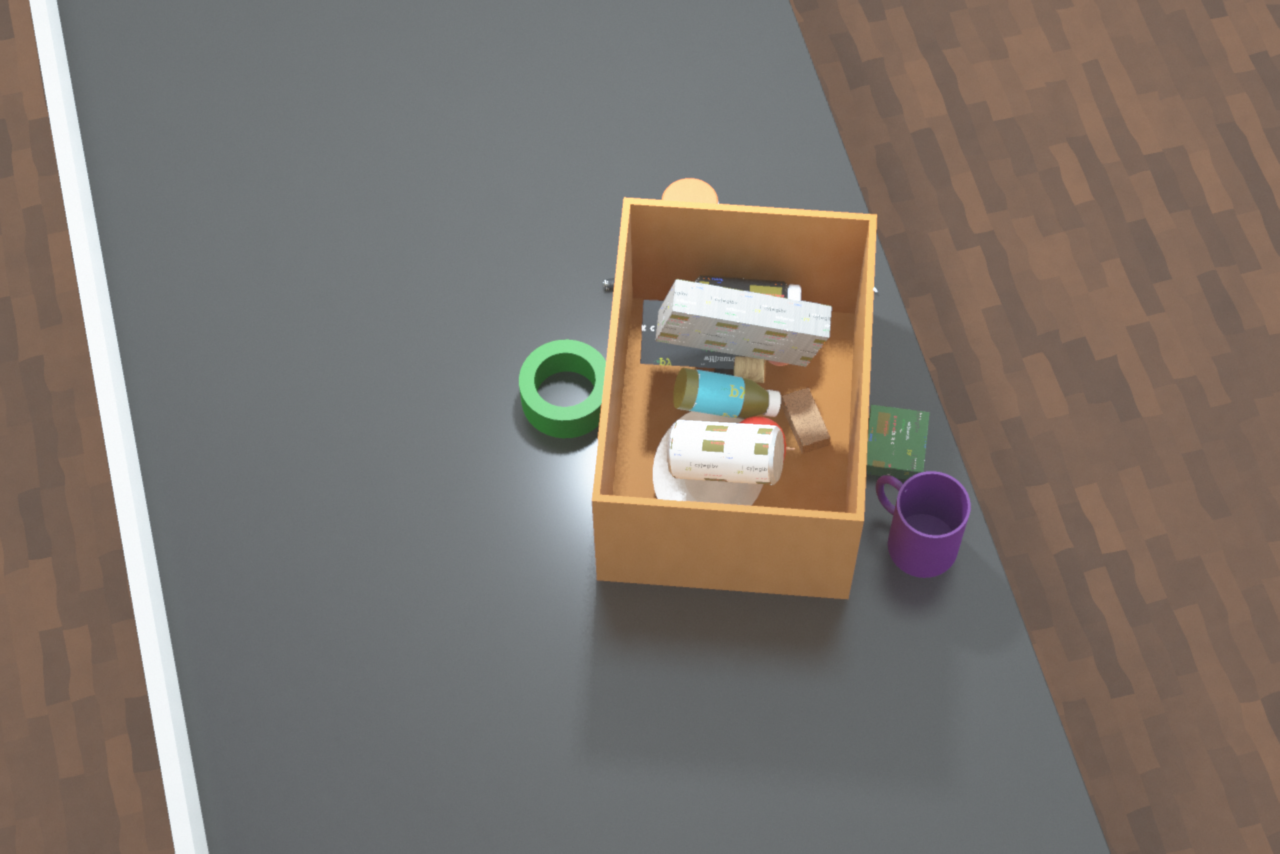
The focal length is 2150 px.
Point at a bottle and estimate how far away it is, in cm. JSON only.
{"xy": [723, 395], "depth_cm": 246.9}
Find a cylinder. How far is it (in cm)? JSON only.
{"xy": [750, 368], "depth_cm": 251.5}
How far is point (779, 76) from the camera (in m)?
2.904
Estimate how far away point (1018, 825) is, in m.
2.422
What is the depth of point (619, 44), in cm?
293.1
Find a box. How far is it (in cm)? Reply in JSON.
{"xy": [743, 323], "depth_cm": 242.5}
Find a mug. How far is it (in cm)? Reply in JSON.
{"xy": [925, 522], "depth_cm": 259.2}
